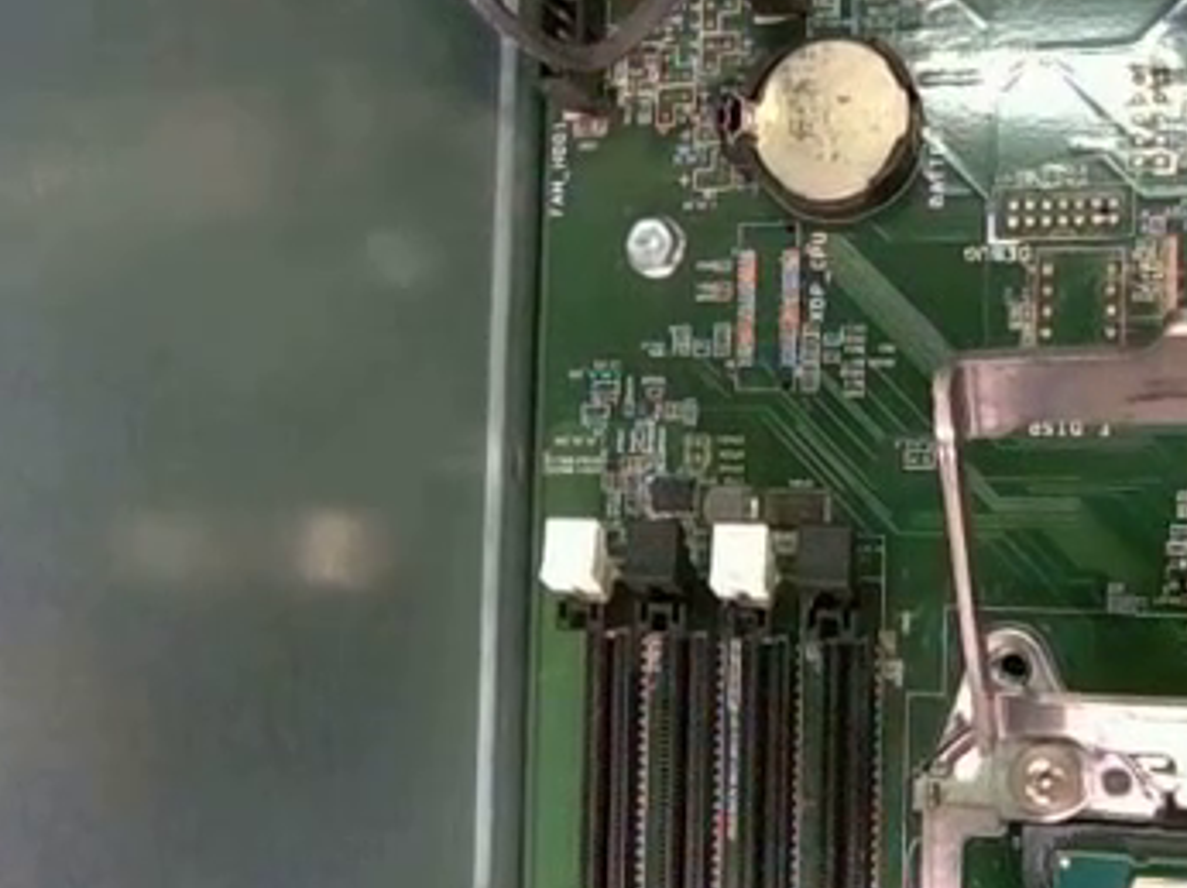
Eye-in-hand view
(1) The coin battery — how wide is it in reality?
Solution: The span of the coin battery from edge to edge is 2.5 centimetres.
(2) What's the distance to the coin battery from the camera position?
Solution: The camera sees the coin battery at a depth of 16.5 centimetres.
